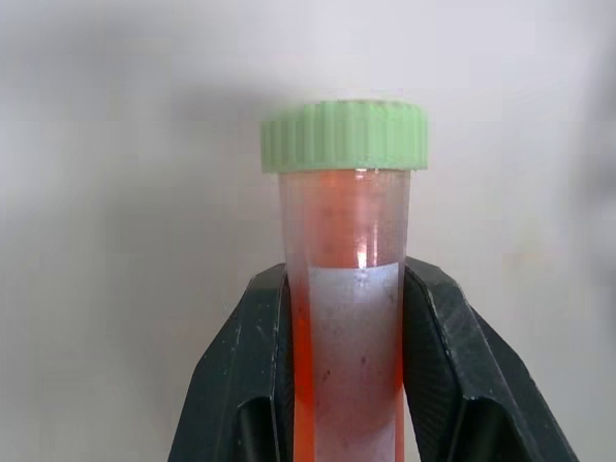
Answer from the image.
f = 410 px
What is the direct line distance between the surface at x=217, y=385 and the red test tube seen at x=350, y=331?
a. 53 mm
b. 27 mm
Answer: b.
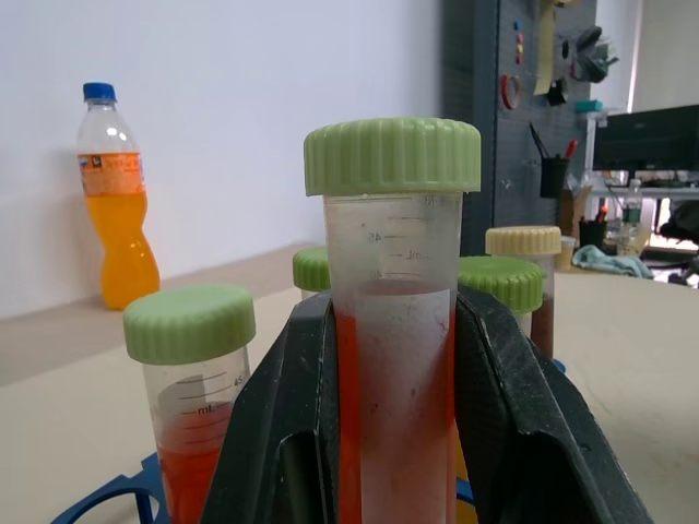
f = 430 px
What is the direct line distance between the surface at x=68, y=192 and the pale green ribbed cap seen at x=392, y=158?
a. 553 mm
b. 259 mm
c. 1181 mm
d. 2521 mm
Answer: a.
